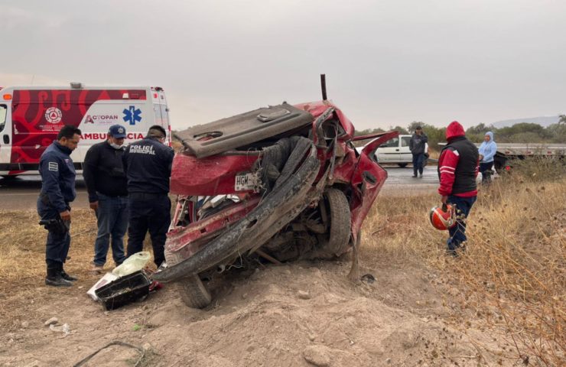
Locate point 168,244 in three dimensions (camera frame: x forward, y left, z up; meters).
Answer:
(3.85, 0.96, -0.51)

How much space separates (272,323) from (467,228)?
5.70 ft

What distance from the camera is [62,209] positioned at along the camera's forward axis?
4965 millimetres

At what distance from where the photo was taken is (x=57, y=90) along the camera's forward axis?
1174cm

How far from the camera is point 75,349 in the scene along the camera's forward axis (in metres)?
3.47

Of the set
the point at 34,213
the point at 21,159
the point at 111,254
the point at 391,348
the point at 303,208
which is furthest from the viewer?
the point at 21,159

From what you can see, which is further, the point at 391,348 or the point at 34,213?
the point at 34,213

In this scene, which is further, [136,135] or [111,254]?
[136,135]

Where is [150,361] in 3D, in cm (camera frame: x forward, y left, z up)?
(317, 92, -123)

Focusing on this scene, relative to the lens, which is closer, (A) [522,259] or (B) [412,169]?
(A) [522,259]

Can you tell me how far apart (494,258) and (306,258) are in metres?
2.01

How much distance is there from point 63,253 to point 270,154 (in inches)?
113

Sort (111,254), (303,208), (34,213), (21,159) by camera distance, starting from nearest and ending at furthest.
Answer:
(303,208)
(111,254)
(34,213)
(21,159)

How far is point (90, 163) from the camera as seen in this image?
562 cm

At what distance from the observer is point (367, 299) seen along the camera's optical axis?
3.72 meters

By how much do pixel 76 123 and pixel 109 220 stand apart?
707 centimetres

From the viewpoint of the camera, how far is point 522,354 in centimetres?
280

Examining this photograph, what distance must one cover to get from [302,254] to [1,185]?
12109mm

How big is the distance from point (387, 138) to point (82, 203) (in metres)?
7.44

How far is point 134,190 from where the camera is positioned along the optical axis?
496 centimetres

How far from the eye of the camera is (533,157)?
11.5 metres

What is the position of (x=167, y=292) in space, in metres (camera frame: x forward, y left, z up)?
(4.62, 1.16, -1.10)

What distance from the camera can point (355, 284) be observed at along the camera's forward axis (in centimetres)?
434
